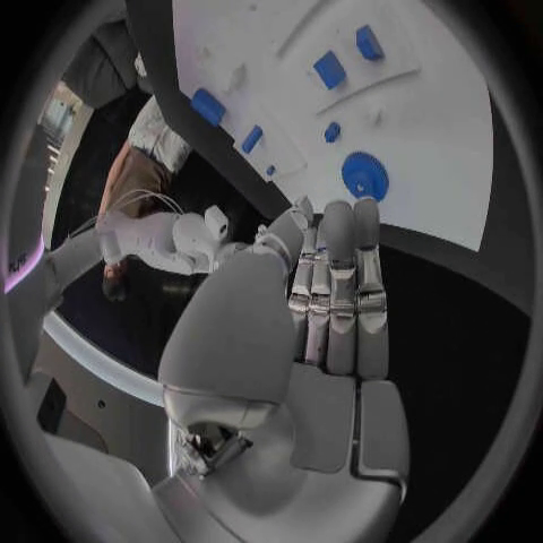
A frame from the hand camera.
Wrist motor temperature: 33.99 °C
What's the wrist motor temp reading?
33.99 °C
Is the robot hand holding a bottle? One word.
No
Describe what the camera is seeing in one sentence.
A grey robotic hand reaches toward a white board with several blue pieces on it, with a person and a white robot arm off to the left.
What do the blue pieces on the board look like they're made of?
Plastic, by the look of it
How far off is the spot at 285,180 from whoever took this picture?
Around 33.5 cm.
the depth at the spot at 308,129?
Around 17.4 cm.
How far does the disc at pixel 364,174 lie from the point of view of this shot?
Around 16.2 cm.
